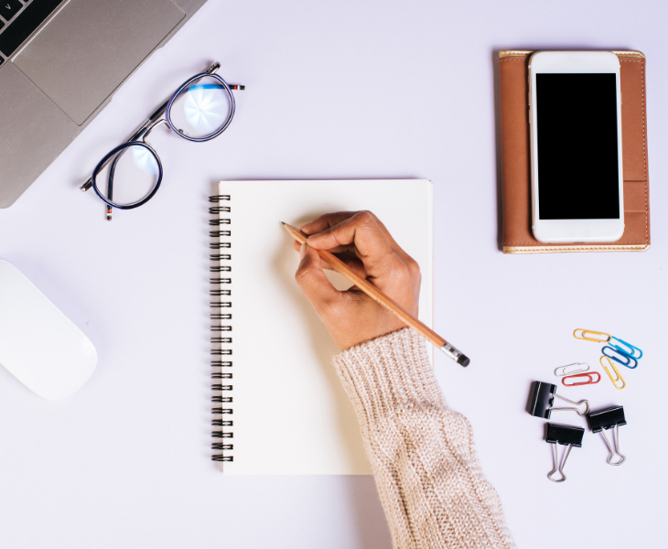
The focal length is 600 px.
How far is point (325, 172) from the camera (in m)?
0.45
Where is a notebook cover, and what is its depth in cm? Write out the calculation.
Location: (522, 162)
Opposite edges: (528, 52), (607, 250)
Span in the image = √((607 - 528)² + (250 - 52)²) = 213 px
True span ≈ 15.8 cm
Distance = focal length · true span / span in the image = 600 · 15.8 / 213 = 44.5 cm
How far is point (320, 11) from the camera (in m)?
0.45
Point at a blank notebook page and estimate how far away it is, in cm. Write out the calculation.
Location: (289, 328)
Opposite edges: (270, 473), (325, 182)
Span in the image = √((325 - 270)² + (473 - 182)²) = 296 px
True span ≈ 22.0 cm
Distance = focal length · true span / span in the image = 600 · 22.0 / 296 = 44.6 cm
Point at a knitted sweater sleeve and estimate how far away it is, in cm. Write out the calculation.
Location: (420, 448)
Opposite edges: (369, 342), (468, 547)
Span in the image = √((468 - 369)² + (547 - 342)²) = 228 px
True span ≈ 14.7 cm
Distance = focal length · true span / span in the image = 600 · 14.7 / 228 = 38.7 cm
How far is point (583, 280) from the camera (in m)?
0.46
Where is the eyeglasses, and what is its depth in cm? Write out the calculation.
Location: (140, 156)
Opposite edges: (102, 199), (226, 83)
Span in the image = √((226 - 102)² + (199 - 83)²) = 170 px
True span ≈ 12.7 cm
Distance = focal length · true span / span in the image = 600 · 12.7 / 170 = 44.8 cm
